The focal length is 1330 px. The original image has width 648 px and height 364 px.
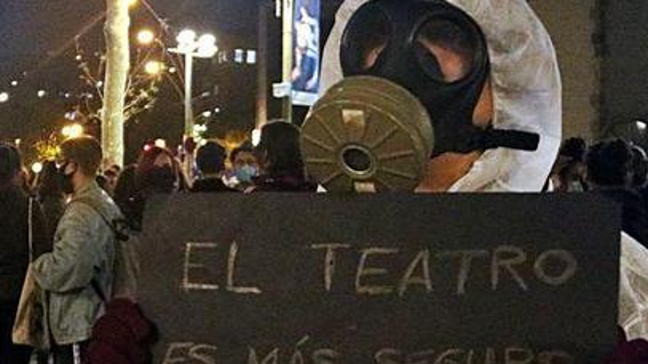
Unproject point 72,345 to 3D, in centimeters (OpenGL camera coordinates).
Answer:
(-150, -98, -788)

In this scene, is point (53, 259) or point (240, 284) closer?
point (240, 284)

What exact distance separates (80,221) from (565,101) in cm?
2582

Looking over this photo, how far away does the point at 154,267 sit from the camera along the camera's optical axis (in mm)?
2084

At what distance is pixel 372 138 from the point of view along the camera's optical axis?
2064mm

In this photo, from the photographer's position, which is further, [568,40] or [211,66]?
[211,66]

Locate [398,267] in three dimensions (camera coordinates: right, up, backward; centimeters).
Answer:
(11, -13, -199)

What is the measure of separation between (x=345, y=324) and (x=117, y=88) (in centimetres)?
1773

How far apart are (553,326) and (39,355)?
36.4 ft

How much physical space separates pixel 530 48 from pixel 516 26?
1.9 inches

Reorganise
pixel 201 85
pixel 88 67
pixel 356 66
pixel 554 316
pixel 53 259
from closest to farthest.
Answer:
pixel 554 316 < pixel 356 66 < pixel 53 259 < pixel 88 67 < pixel 201 85

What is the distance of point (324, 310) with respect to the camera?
201 centimetres

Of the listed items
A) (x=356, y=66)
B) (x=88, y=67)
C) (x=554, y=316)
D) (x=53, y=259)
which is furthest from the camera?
(x=88, y=67)

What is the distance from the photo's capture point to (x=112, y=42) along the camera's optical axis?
1936 cm

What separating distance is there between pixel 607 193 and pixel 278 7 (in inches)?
485

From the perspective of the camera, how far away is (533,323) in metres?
1.94

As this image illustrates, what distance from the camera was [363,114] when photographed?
2061 mm

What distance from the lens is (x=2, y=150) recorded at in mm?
8411

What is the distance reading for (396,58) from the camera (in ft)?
7.66

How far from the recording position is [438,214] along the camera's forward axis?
2007 millimetres

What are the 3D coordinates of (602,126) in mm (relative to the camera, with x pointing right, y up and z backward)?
(6709, 1314, -32609)

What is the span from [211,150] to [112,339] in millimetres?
7765

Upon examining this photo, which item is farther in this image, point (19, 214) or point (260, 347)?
point (19, 214)
